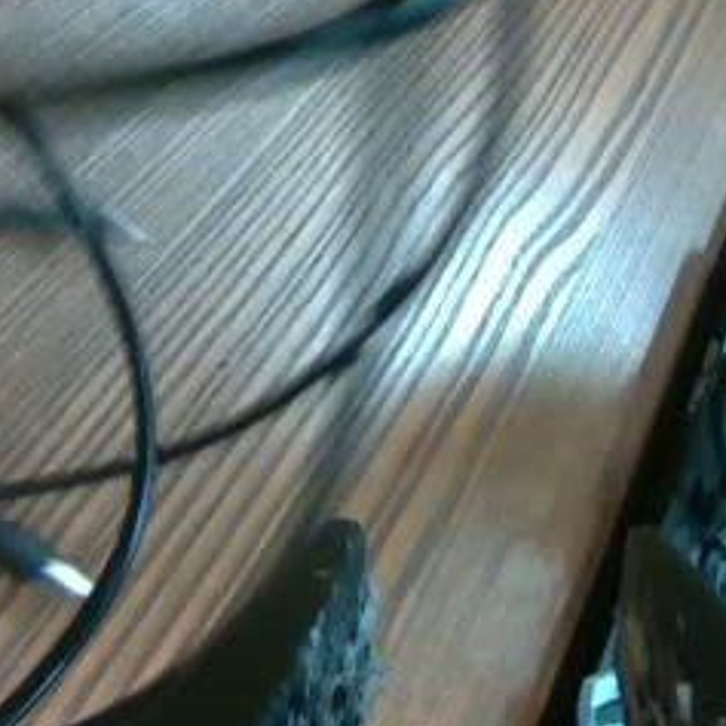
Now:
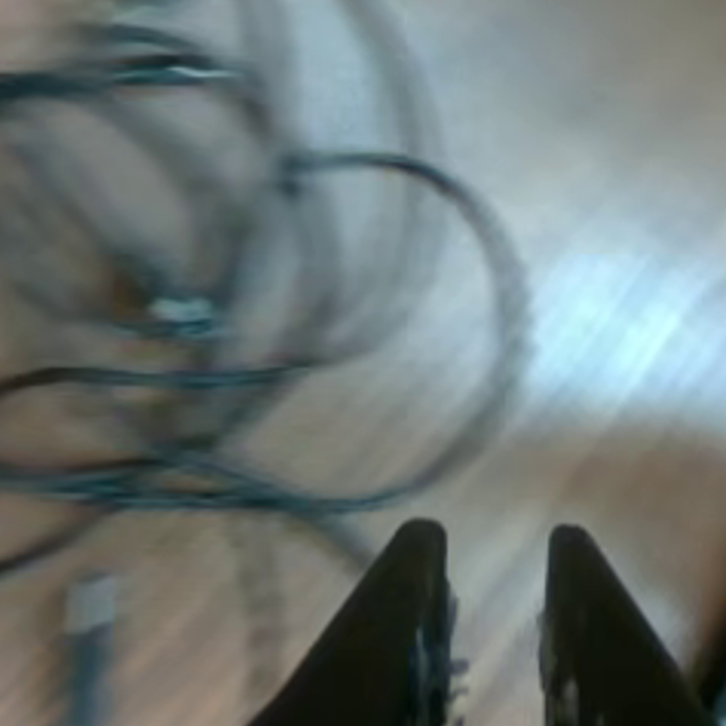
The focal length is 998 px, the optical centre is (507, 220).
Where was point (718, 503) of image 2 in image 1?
[571, 445]
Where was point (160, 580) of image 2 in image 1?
out of view
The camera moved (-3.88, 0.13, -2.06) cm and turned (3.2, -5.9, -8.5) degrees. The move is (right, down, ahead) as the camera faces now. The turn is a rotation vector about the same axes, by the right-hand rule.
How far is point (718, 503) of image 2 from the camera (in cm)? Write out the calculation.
In image 1: (571, 445)
Lens distortion: small
Without the rotation = (571, 445) rotated by (-3.2, 5.9, 8.5) degrees = (637, 522)
Parallax in x = 637 − 718 = -81 px
Pixels from centre = 637 − 507 = 130 px
Depth = (focal length × move right − pixels from centre × move ahead) ÷ parallax = (998 × (-3.88) − 130 × (-2.06)) ÷ (-81) = (-3872.24 − (-267.8)) ÷ (-81) = -3604.44 ÷ (-81) = 44.5 cm
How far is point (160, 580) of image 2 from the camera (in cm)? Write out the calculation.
In image 1: out of view, so can't triangulate
Depth ≈ 27.0 cm
